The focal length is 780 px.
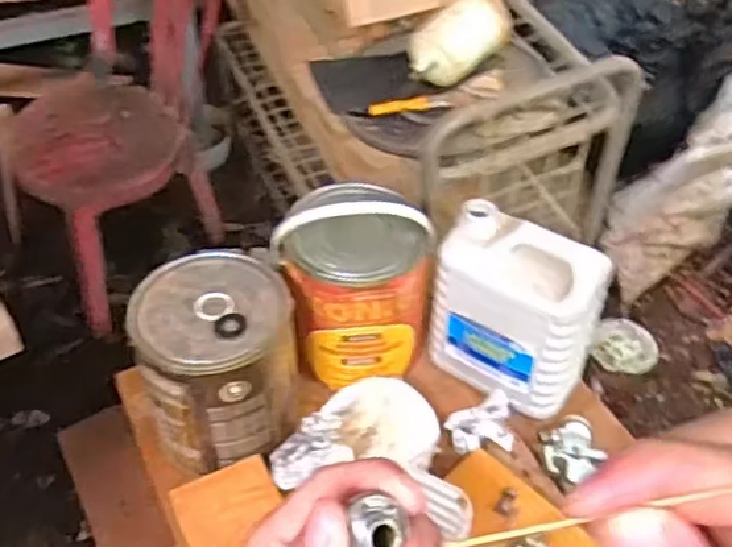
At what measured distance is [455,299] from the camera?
89.3cm

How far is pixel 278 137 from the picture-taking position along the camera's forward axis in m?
2.162

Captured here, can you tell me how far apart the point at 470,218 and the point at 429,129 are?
0.202 metres

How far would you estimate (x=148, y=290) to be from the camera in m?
0.819

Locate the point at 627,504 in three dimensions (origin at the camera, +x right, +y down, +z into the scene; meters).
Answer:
(0.062, 0.055, 0.186)

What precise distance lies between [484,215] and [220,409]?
35.1cm

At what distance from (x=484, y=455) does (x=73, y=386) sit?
1.524 meters

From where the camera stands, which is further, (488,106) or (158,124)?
(158,124)

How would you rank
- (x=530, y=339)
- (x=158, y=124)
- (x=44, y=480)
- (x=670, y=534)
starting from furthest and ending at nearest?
1. (x=158, y=124)
2. (x=44, y=480)
3. (x=530, y=339)
4. (x=670, y=534)

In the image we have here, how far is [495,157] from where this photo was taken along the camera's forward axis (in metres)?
1.035

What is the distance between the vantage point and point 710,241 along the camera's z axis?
2.126 metres

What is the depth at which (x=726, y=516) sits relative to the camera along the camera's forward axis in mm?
179

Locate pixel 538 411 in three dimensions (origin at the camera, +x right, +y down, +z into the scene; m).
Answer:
(0.207, 0.166, 0.939)

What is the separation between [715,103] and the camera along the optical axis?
220.4cm

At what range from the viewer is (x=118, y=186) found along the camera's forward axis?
1932 mm

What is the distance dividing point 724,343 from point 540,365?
1.387 meters

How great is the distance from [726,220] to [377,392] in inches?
62.02

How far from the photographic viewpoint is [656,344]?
199.2 centimetres

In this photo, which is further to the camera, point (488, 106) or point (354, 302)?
point (488, 106)

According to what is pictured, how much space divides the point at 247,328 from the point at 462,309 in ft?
0.835

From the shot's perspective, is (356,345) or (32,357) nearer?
(356,345)

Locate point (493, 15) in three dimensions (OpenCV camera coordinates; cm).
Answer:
(18.7, -37.8, 115.0)

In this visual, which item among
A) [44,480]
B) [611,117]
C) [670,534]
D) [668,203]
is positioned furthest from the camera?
[668,203]
